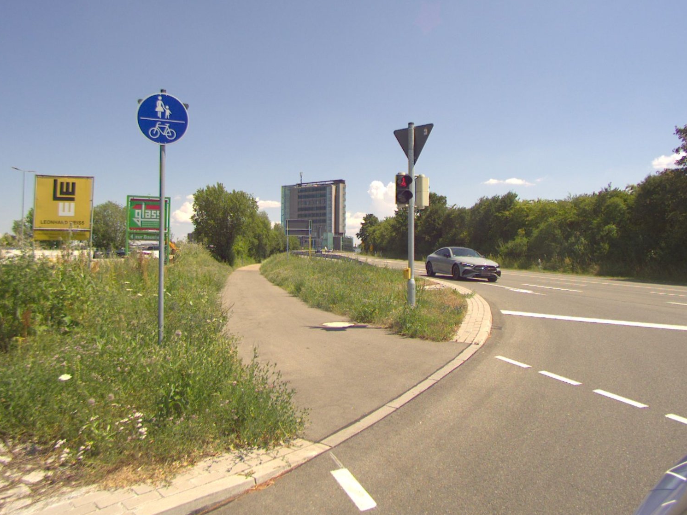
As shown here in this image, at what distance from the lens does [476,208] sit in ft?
188

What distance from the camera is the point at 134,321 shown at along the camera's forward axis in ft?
22.1

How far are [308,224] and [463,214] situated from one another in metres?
28.7

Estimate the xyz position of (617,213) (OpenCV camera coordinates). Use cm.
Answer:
(2198, -344, 3836)

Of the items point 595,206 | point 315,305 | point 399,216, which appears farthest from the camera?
point 399,216

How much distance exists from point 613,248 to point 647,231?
102 inches

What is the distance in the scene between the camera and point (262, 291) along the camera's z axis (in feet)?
59.6

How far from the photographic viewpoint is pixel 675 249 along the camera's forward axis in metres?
32.2

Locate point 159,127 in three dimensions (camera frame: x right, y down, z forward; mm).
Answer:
(-2162, -1471, 5211)

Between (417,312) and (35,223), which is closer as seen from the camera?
(417,312)

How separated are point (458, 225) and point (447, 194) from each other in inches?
608

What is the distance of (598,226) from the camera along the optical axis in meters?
38.5

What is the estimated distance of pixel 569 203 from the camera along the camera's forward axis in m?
45.2

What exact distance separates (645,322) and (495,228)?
4705cm

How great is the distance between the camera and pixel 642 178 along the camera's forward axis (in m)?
34.6

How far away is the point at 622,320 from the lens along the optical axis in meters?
9.12

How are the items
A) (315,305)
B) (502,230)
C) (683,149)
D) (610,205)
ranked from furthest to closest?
(502,230)
(610,205)
(683,149)
(315,305)

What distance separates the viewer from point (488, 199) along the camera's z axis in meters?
56.4

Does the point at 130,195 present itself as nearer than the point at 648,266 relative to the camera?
Yes

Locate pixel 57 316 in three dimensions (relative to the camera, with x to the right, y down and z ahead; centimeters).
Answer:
(-373, 74, 575)

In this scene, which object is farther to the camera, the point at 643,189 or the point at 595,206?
the point at 595,206

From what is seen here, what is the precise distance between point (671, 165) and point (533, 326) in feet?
96.4

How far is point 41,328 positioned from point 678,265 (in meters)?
36.2
